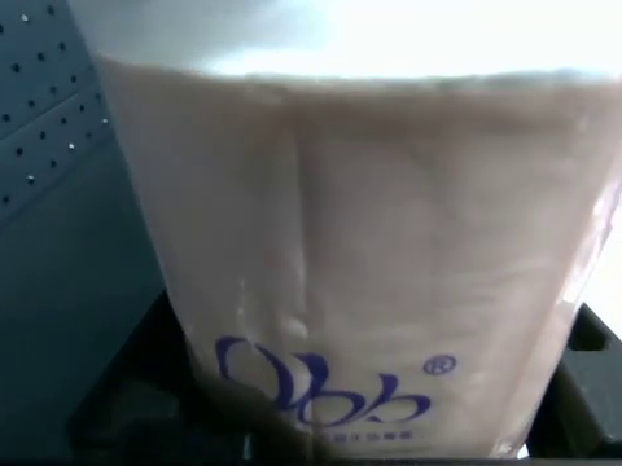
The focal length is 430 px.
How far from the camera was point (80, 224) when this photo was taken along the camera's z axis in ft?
1.082

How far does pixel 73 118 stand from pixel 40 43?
60 mm

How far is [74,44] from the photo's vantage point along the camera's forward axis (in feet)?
1.171

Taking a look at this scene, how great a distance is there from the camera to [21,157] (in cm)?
32.1

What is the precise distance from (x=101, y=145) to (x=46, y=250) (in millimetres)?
130

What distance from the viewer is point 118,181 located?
1.218 ft

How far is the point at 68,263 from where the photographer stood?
302mm

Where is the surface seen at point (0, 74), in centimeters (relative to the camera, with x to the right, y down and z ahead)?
(-21.2, -10.9, 29.6)

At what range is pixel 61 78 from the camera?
34.8 centimetres

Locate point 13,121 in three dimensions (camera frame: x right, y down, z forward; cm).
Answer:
(-21.4, -8.1, 31.1)

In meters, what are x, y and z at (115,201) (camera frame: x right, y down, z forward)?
(-0.160, -0.026, 0.353)

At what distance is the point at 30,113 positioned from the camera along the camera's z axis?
323mm

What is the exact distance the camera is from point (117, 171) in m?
0.381

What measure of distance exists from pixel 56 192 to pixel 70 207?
0.023 metres

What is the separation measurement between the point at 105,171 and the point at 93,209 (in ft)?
0.164

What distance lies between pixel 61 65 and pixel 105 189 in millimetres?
104

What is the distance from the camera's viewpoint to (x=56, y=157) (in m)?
0.351

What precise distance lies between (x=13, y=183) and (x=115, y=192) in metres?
0.070
